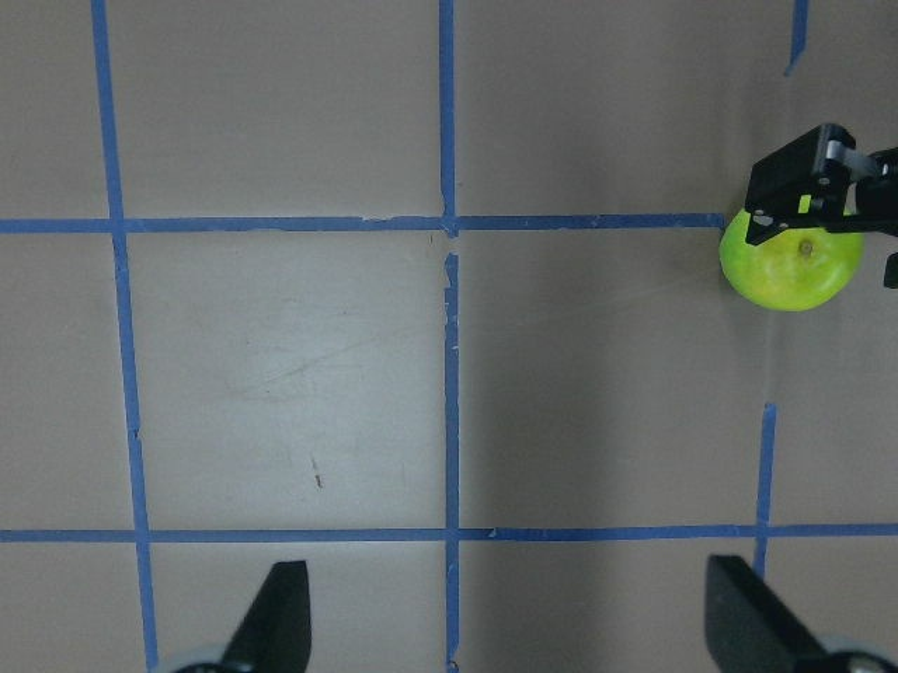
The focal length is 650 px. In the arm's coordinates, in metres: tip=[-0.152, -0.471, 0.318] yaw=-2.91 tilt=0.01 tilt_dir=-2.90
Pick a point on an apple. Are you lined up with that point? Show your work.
Apple: pixel (796, 269)
Going straight down, the gripper lands at: (469, 367)
Offset right in the image ≈ 0.203 m
Offset up in the image ≈ 0.067 m
Image right, in the arm's axes = (cos(yaw), sin(yaw)) = (cos(-2.91), sin(-2.91)) = (-0.973, -0.230)
Image up, in the arm's axes = (-sin(yaw), cos(yaw)) = (0.230, -0.973)
Move = offset right × image right + offset up × image up = 0.203 × (-0.973, -0.230) + 0.067 × (0.230, -0.973) = (-0.182, -0.112) m
Target = tip + move = (-0.152, -0.471) + (-0.182, -0.112) = (-0.334, -0.583) m
Length of the move = √((-0.182)² + (-0.112)²) = 0.214 m
Lined up (within 0.02 m)? 0.214 ≥ 0.02, so no
